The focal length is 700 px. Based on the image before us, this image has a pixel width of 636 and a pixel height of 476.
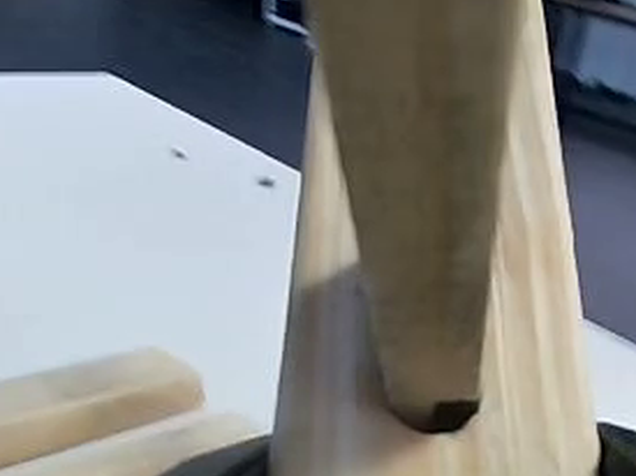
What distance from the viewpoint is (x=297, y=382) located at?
9.2 centimetres

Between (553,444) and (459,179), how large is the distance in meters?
0.044

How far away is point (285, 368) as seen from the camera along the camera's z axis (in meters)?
0.094

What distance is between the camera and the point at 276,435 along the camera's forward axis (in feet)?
0.288

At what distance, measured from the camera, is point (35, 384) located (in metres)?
0.318

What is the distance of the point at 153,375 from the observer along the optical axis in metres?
0.330

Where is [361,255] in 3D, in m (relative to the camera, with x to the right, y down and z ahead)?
(0.004, 0.002, 0.062)

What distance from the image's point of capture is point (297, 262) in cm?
10.8

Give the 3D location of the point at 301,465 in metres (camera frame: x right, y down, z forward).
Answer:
(-0.002, 0.027, 0.084)

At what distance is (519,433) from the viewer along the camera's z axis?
0.273ft

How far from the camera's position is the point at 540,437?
8.3 cm

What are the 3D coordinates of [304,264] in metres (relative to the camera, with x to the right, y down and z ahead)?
(-0.002, 0.004, 0.107)

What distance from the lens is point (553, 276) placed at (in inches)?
3.99

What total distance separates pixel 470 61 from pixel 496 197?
0.013 metres
